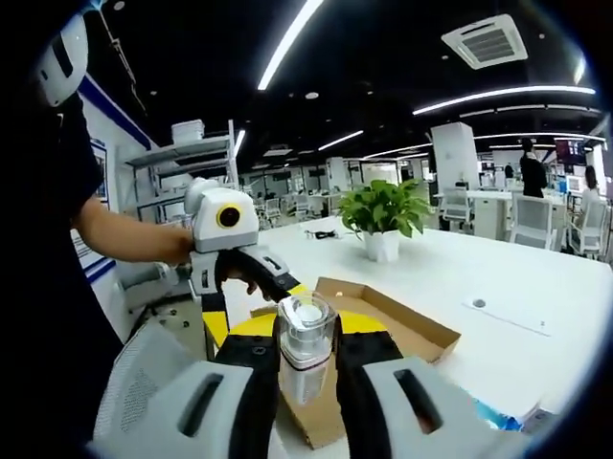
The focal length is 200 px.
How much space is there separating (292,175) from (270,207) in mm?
1331

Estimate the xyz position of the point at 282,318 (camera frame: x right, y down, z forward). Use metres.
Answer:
(-0.014, 0.050, 0.101)

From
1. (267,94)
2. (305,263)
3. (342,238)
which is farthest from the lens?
(267,94)

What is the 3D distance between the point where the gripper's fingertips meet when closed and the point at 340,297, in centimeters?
36.5

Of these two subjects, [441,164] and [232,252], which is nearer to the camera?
[232,252]

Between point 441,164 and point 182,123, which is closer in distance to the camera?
point 182,123

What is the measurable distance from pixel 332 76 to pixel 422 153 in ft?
14.40

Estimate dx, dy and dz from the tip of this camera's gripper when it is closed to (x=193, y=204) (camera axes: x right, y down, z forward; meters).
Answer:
(-0.138, -0.080, 0.072)

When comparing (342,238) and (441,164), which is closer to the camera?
(342,238)

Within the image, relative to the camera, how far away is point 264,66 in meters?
1.81

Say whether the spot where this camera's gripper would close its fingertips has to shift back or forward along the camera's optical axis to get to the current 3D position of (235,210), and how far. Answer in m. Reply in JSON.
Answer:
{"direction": "forward", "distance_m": 0.073}

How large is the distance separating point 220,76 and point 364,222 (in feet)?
9.03

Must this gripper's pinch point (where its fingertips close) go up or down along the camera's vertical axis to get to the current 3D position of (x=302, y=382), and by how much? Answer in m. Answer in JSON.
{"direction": "down", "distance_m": 0.048}

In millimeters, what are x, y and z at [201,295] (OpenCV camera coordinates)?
(-99, 64, 163)

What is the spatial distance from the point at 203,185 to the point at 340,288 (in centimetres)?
39.1

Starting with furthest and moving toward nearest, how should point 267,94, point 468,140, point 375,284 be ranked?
point 468,140 → point 267,94 → point 375,284

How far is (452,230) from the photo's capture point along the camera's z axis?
2.98 meters

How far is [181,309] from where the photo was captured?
6.043ft

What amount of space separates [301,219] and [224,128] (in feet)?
12.02

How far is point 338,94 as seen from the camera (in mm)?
3066

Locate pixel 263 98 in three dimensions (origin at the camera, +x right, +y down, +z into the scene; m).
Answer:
(-0.742, -2.197, 2.896)

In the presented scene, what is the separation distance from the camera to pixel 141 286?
1.45 metres

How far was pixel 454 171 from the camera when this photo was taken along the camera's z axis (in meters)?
4.33

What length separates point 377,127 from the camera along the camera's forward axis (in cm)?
488.6

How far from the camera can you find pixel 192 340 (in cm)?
134.0

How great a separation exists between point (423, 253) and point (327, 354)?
0.81 m

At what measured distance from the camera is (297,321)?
95 millimetres
